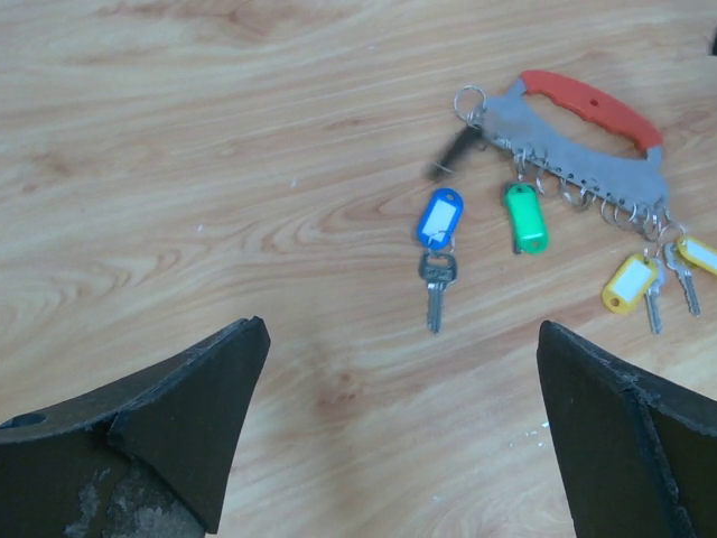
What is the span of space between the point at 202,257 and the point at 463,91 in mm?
218

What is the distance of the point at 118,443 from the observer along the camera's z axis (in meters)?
0.077

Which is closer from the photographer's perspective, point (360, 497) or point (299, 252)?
point (360, 497)

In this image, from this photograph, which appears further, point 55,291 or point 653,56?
point 653,56

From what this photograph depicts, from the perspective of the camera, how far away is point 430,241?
12.01 inches

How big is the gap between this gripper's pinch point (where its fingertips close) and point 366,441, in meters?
0.147

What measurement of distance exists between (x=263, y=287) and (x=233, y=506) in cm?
12.0

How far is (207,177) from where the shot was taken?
12.50 inches

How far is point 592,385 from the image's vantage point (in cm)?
10.1

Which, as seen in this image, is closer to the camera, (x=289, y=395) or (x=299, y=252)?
(x=289, y=395)

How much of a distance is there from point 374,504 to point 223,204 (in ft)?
0.655

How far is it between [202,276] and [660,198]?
31.4cm

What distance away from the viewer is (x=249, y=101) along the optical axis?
337mm

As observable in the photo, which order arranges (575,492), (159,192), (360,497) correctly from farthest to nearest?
(159,192), (360,497), (575,492)

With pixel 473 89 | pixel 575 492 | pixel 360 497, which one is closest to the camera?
pixel 575 492

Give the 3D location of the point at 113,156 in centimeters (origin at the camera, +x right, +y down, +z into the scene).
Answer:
(-15.3, -7.1, 31.8)

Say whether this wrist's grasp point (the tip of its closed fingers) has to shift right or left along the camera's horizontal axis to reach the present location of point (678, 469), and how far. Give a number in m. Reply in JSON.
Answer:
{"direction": "right", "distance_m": 0.037}

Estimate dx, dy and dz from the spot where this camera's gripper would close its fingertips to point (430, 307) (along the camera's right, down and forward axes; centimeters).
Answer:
(3.3, 0.5, 14.9)

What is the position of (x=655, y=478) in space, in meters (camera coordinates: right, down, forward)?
(0.049, 0.034, 0.074)

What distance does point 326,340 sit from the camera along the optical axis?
28.9 centimetres

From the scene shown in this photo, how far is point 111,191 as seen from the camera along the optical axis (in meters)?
0.310

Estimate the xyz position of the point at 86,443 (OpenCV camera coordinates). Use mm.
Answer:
(-37, 24, 69)

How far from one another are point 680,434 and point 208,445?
94 mm

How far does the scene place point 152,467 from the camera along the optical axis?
87 millimetres

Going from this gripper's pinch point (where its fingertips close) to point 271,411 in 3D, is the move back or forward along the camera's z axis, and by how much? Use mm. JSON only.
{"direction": "forward", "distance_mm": 126}

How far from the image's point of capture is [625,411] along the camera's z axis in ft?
0.281
